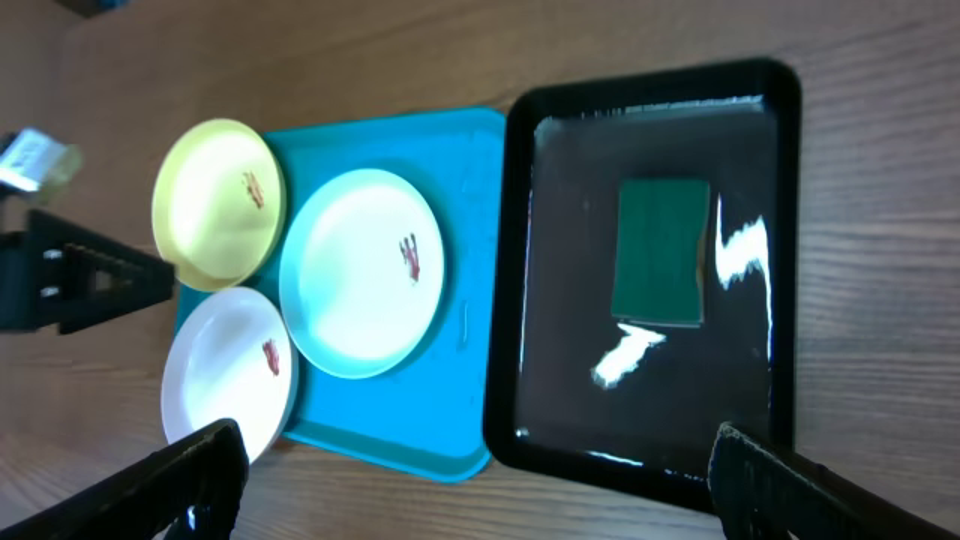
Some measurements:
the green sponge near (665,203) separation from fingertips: 25.8 cm
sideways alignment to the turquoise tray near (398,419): 6.8 cm left
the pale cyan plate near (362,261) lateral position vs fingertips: 10.8 cm left
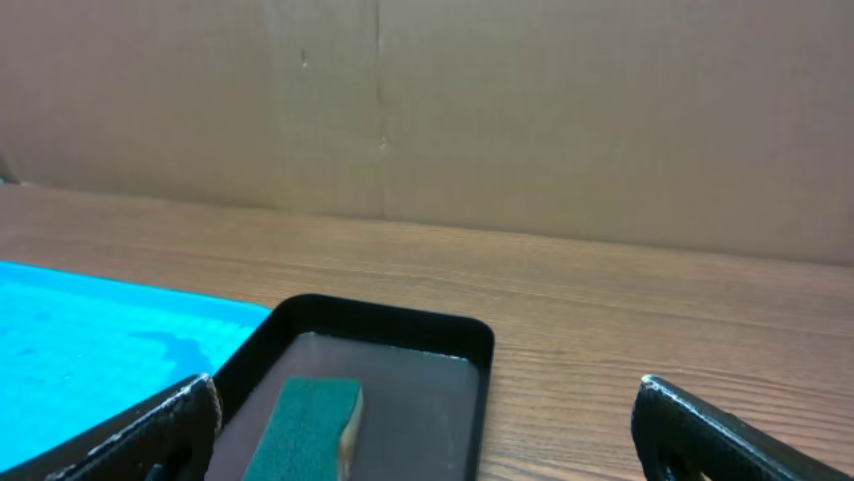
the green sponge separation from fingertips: 19.6 cm
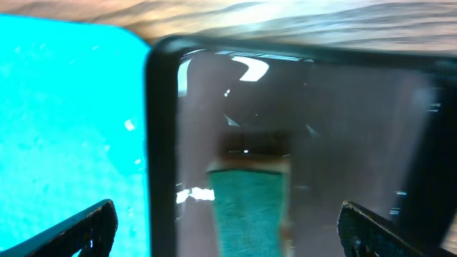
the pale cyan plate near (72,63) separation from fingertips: 18.7 cm
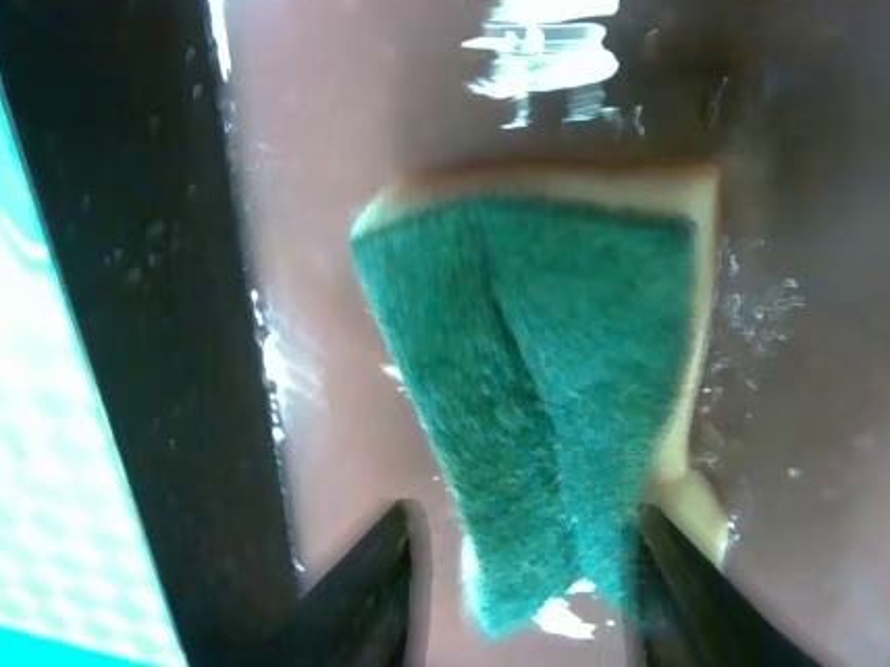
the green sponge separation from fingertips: 3.5 cm
